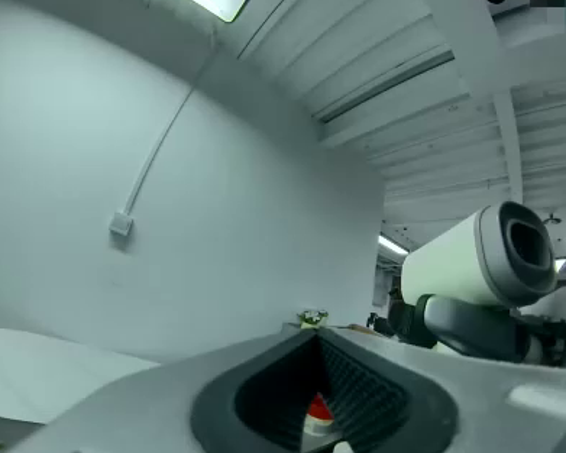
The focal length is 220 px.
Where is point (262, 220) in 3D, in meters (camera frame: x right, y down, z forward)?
(-0.119, -0.034, 1.280)

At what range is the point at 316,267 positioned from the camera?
1488 millimetres

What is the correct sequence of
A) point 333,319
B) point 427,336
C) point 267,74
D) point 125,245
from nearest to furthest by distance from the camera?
point 427,336, point 125,245, point 267,74, point 333,319

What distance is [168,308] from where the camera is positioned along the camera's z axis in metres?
0.965

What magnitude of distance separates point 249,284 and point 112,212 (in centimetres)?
76.8

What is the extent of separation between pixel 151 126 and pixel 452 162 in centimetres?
223.0

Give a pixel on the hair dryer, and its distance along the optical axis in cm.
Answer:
[484, 261], 8.8 cm

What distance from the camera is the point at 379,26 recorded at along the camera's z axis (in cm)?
80.2

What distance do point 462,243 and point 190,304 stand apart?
44.93 inches

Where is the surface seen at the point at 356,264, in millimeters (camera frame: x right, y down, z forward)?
(611, 320, 1741)

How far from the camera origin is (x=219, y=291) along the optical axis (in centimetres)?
111.1

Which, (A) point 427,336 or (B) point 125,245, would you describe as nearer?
(A) point 427,336

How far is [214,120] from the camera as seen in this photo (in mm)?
1145

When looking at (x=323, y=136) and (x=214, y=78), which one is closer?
(x=214, y=78)

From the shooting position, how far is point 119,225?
33.21 inches

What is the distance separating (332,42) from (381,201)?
59.20 inches

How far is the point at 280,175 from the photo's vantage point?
4.488ft

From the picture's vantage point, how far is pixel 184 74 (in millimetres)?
1044
